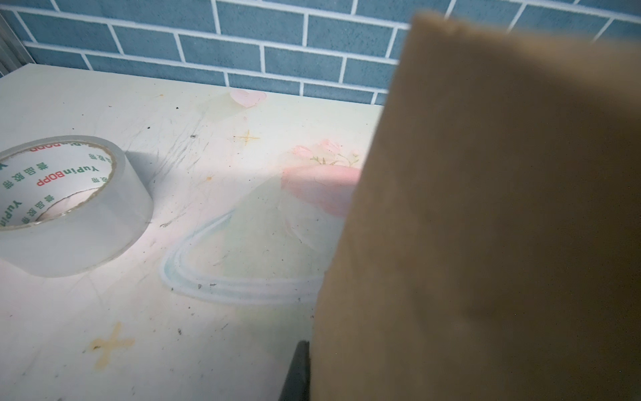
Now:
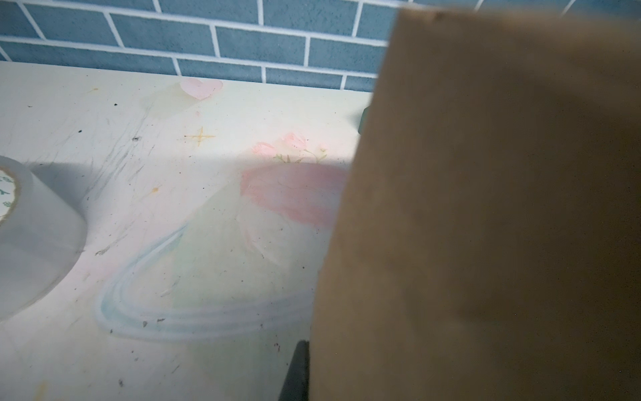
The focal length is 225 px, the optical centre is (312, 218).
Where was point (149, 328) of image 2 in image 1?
[203, 290]
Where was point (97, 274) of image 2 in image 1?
[162, 242]
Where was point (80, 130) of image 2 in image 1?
[149, 127]
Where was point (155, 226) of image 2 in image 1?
[208, 207]
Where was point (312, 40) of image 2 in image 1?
[349, 60]
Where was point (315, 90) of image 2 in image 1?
[348, 103]
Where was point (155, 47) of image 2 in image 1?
[211, 62]
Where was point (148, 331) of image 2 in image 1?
[202, 292]
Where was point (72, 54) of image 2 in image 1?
[143, 66]
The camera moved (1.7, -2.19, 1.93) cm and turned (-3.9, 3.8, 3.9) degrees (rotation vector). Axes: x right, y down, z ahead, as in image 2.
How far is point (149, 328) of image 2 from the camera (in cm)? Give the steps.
Match in image 1: (203, 290)
Lens distortion: small, but non-square pixels can throw off triangulation
Depth ≈ 14.6 cm
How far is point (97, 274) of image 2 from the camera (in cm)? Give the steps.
Match in image 1: (162, 242)
Lens distortion: small
With the camera's turn undone = (162, 242) rotated by (3.9, -3.8, -3.9) degrees = (142, 238)
Parallax in x = 142 - 97 = 45 px
Pixels from centre = 142 - 312 = -170 px
Depth = (focal length · move right - pixels from centre · move ahead) / parallax = (225 · 1.7 - (-170) · 1.93) / 45 = (382.5 - (-328.1)) / 45 = 710.6 / 45 = 15.8 cm
